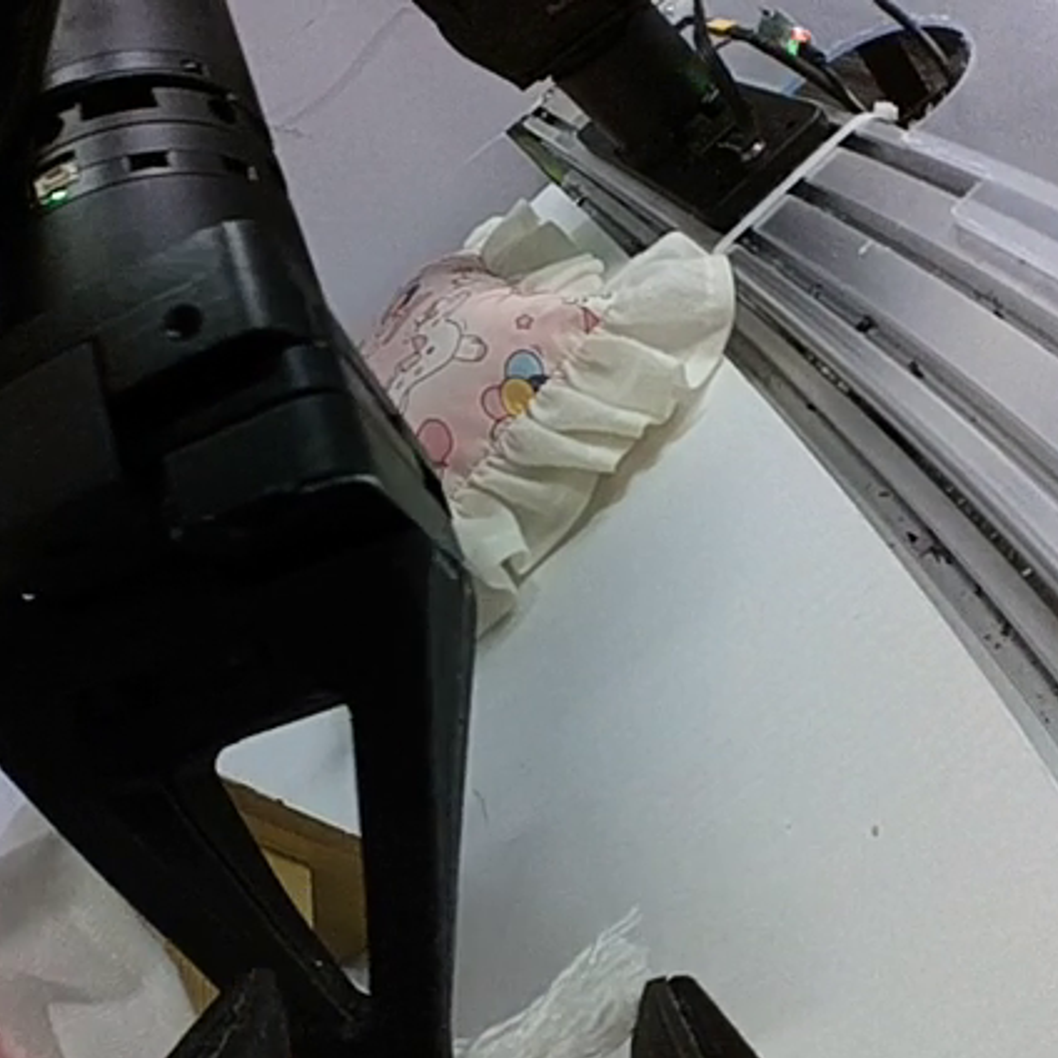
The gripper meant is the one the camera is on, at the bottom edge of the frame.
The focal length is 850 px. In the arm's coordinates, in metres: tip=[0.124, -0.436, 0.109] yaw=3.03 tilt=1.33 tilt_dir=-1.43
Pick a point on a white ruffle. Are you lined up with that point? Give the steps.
White ruffle: pixel (667, 305)
Where the gripper would land, going straight down: (580, 1049)
Gap right in the picture: about 0.028 m
Gap up in the picture: about 0.244 m
Picture right, in the arm's axes = (cos(yaw), sin(yaw)) = (cos(3.03), sin(3.03)) = (-0.994, 0.111)
Picture up, in the arm's axes = (-sin(yaw), cos(yaw)) = (-0.111, -0.994)
Move = gap right * picture right + gap up * picture up = 0.028 * (-0.994, 0.111) + 0.244 * (-0.111, -0.994) = (-0.055, -0.239) m
Goal = tip + move = (0.124, -0.436) + (-0.055, -0.239) = (0.069, -0.675) m
Length of the move = sqrt((-0.055)^2 + (-0.239)^2) = 0.245 m
Lined up (within 0.02 m)? 0.245 >= 0.02, so no
